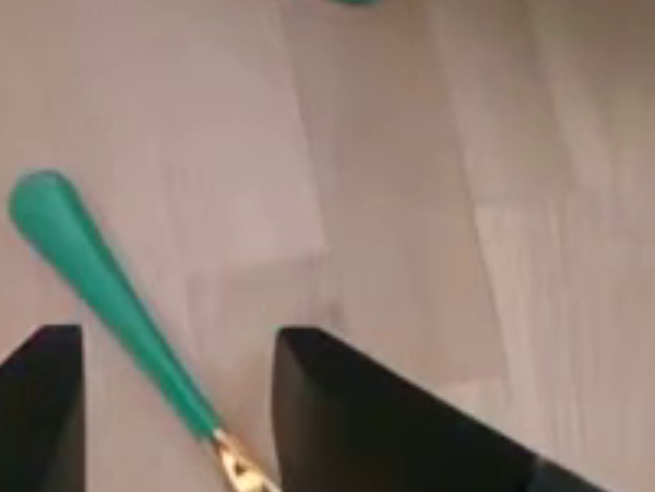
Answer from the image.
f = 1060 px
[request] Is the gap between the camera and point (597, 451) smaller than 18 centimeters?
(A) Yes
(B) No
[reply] B
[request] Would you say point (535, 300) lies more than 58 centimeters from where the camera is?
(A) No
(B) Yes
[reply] A
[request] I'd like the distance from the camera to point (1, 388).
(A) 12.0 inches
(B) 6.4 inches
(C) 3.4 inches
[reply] C
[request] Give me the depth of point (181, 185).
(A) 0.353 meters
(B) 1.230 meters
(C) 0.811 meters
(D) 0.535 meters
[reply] A
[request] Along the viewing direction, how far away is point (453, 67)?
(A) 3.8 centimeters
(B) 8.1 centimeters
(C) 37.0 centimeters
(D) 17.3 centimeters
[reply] C
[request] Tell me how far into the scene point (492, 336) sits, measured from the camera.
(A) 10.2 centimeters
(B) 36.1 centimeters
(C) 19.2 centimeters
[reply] B
